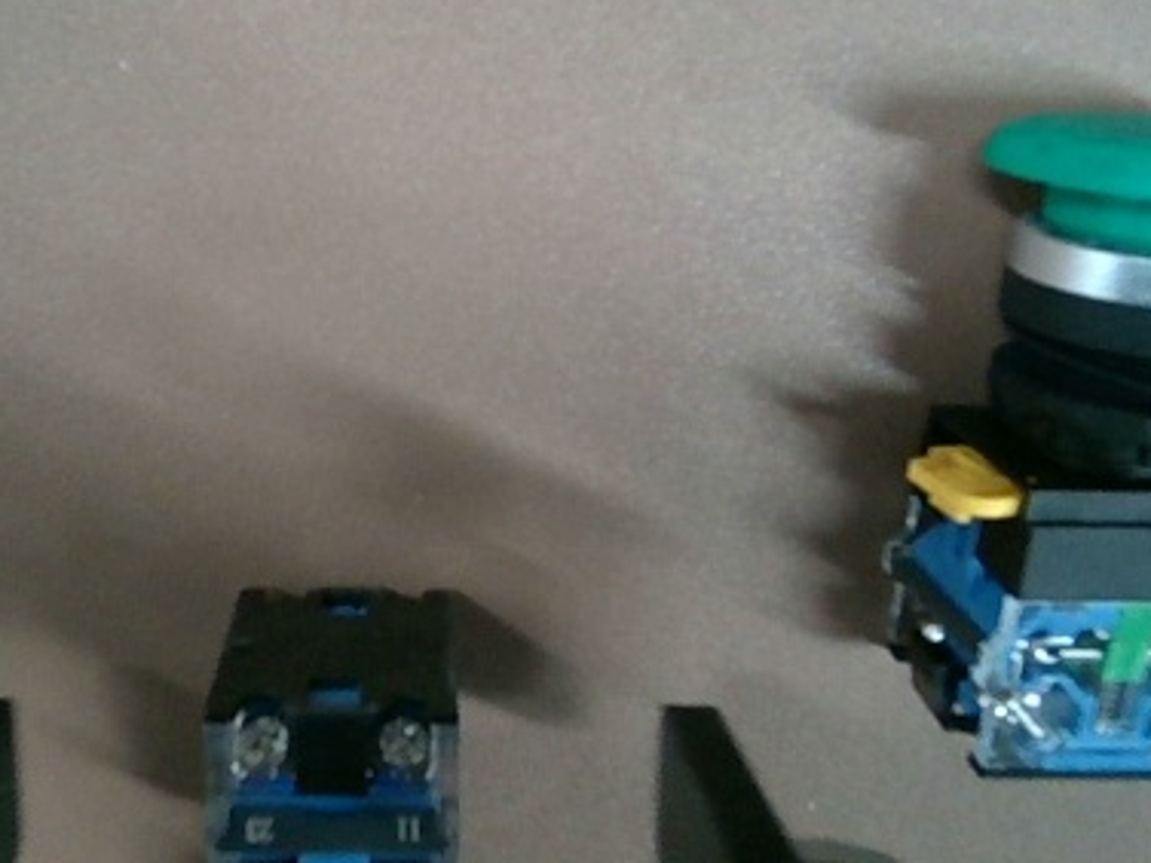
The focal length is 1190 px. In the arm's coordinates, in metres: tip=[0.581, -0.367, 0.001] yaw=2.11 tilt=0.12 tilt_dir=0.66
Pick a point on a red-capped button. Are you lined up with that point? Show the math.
Red-capped button: pixel (332, 815)
Where the gripper would land: (339, 785)
Gap right in the image ≈ 0.000 m
Gap up in the image ≈ 0.013 m, ignoring height (the point only appears below the landing spot because of the viewpoint)
Image right, in the arm's axes = (cos(yaw), sin(yaw)) = (cos(2.11), sin(2.11)) = (-0.513, 0.858)
Image up, in the arm's axes = (-sin(yaw), cos(yaw)) = (-0.858, -0.513)
Move = gap right * image right + gap up * image up = 0.000 * (-0.513, 0.858) + 0.013 * (-0.858, -0.513) = (-0.011, -0.007) m
New position = tip + move = (0.581, -0.367) + (-0.011, -0.007) = (0.570, -0.374) m
Distance to move = sqrt((-0.011)^2 + (-0.007)^2) = 0.013 m
Lined up (within 0.02 m)? 0.013 < 0.02, so yes
